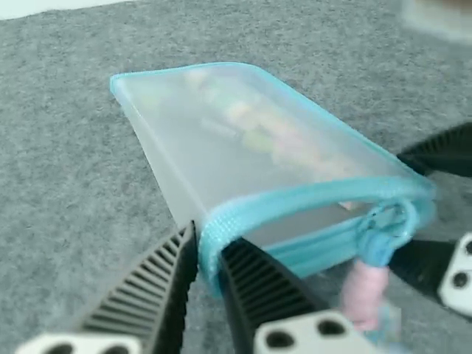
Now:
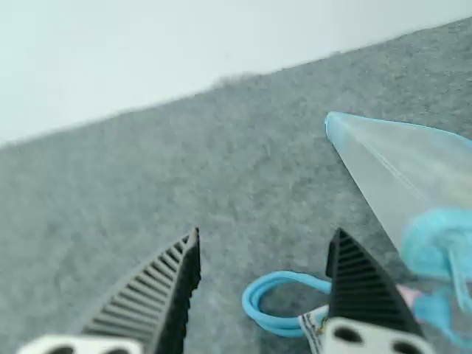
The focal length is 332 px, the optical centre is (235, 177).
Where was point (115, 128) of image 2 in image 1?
[36, 36]
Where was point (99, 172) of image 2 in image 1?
[13, 95]
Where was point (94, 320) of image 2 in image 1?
on the gripper
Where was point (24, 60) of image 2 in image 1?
out of view
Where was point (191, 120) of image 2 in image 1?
[136, 37]
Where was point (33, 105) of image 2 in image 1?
out of view
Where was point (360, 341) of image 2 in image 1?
on the gripper
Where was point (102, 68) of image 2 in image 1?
out of view
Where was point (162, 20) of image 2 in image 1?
out of view
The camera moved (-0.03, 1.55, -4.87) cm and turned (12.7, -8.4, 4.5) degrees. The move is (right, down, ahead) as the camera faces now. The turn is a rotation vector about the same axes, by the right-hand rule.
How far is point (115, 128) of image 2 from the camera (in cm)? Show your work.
In image 1: (36, 36)
Lens distortion: small
Corrected for the turn = (36, 36) rotated by (-12.7, 8.4, -4.5) degrees = (100, 135)
Disparity in x = 100 - 115 = -15 px
Pixels from centre = 100 - 235 = -135 px
Depth = (focal length * move right - pixels from centre * move ahead) / disparity = (332 * (-0.03) - (-135) * (-4.87)) / (-15) = (-9.96 - 657.45) / (-15) = -667.41 / (-15) = 44.5 cm
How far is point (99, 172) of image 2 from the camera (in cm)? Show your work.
In image 1: (13, 95)
Lens distortion: small
Corrected for the turn = (13, 95) rotated by (-12.7, 8.4, -4.5) degrees = (79, 188)
Disparity in x = 79 - 99 = -20 px
Pixels from centre = 79 - 235 = -156 px
Depth = (focal length * move right - pixels from centre * move ahead) / disparity = (332 * (-0.03) - (-156) * (-4.87)) / (-20) = (-9.96 - 759.72) / (-20) = -769.68 / (-20) = 38.5 cm
